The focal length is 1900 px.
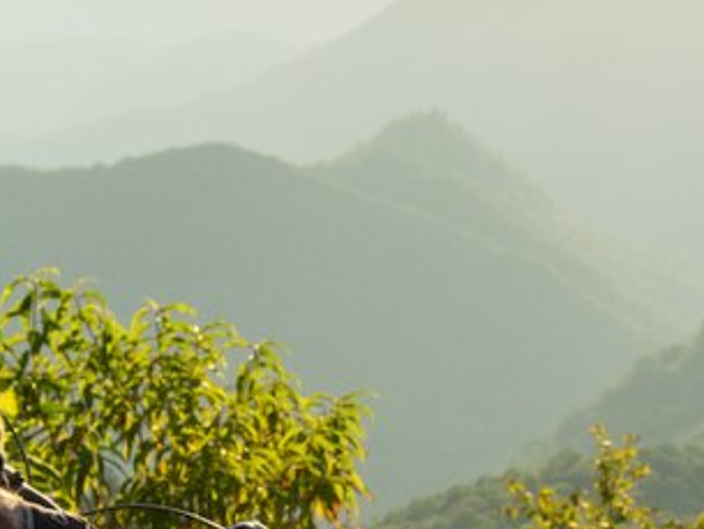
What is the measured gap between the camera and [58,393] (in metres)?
6.86

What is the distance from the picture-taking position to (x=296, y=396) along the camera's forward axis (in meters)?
6.68

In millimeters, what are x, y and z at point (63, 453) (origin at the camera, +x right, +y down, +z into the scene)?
(-985, 648, 6791)

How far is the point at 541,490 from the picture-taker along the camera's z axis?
7508 mm

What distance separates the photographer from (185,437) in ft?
21.9

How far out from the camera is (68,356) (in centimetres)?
693

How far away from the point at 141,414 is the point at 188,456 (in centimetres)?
26

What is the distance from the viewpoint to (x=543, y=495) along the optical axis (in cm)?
752

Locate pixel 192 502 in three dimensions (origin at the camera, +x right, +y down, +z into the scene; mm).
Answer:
(-533, 807, 6670)

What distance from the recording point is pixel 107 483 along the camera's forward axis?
6834 millimetres

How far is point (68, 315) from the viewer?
692cm

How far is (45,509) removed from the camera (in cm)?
313

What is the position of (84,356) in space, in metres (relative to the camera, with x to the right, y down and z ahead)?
(-0.94, 0.32, 6.91)
